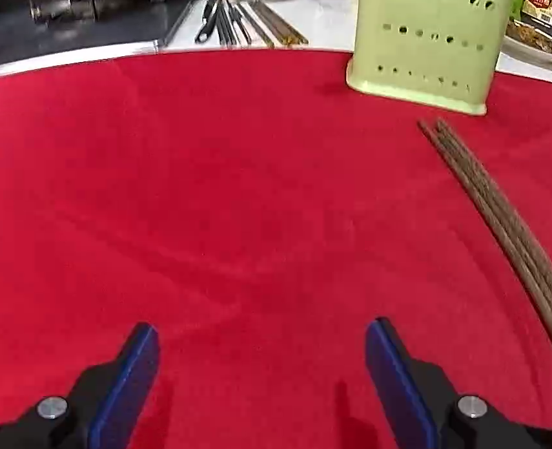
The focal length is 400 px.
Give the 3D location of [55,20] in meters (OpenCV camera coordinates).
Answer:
(-0.365, -0.345, 0.530)

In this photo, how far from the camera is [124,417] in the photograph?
0.265ft

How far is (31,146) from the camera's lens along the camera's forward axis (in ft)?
0.910

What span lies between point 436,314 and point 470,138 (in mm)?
190

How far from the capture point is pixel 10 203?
22.9cm

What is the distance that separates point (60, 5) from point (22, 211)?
1.563ft

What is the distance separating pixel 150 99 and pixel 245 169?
0.136 metres

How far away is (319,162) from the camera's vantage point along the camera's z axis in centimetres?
26.6

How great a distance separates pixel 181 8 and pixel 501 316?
60.1 centimetres

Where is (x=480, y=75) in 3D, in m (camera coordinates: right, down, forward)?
(0.188, -0.137, 0.312)

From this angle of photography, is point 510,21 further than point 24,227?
Yes

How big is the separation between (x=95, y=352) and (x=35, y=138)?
21.7cm

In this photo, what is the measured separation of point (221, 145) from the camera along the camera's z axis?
0.278 meters

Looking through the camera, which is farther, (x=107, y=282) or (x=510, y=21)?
(x=510, y=21)

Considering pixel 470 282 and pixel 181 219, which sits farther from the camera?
pixel 181 219

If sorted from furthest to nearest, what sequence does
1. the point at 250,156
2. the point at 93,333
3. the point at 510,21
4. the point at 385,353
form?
the point at 510,21 → the point at 250,156 → the point at 93,333 → the point at 385,353

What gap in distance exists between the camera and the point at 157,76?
36.3 centimetres

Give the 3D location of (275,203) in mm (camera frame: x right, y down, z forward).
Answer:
(0, -13, 235)

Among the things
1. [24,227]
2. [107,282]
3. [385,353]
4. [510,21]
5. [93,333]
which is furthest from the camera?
[510,21]

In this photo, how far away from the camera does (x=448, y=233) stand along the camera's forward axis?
0.731 feet

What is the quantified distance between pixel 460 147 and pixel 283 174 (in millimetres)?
145

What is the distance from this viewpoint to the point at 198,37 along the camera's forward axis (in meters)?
0.460

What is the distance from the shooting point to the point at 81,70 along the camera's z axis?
0.381 m
